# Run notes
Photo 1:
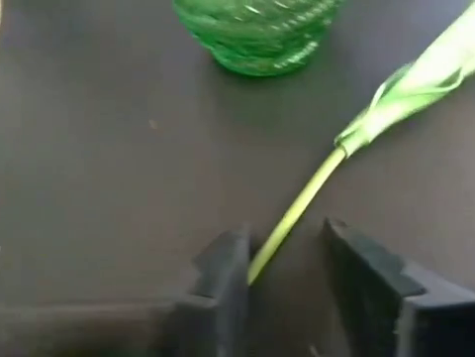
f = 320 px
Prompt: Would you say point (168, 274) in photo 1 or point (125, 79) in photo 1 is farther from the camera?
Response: Point (125, 79) in photo 1

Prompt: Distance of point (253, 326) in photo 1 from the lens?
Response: 9.8 cm

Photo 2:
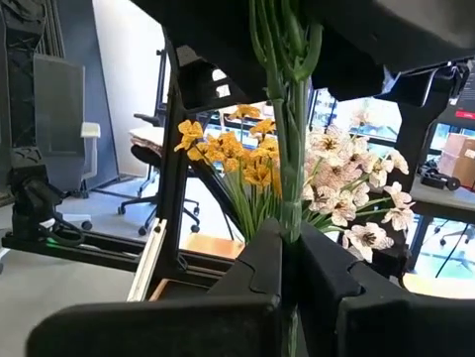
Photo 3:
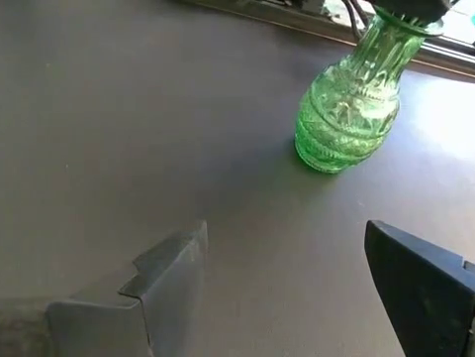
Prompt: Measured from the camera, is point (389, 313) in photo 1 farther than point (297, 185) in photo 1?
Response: No

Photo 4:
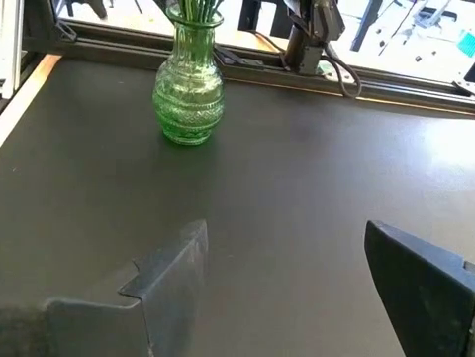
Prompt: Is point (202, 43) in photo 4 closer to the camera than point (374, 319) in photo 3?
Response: No

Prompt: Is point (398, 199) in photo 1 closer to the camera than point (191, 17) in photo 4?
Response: Yes

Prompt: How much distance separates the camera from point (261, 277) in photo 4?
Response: 26.4 cm

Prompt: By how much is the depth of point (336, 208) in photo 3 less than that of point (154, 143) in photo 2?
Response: 225.1 cm

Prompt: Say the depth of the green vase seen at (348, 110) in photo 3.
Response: 22.1 cm

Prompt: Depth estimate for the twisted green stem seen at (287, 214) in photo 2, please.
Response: 9.6 cm

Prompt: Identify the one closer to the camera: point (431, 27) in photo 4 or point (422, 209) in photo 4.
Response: Point (422, 209) in photo 4

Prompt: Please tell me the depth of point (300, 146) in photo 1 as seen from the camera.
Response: 11.6 cm

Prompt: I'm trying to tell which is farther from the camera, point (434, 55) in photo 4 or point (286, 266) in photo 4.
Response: Point (434, 55) in photo 4

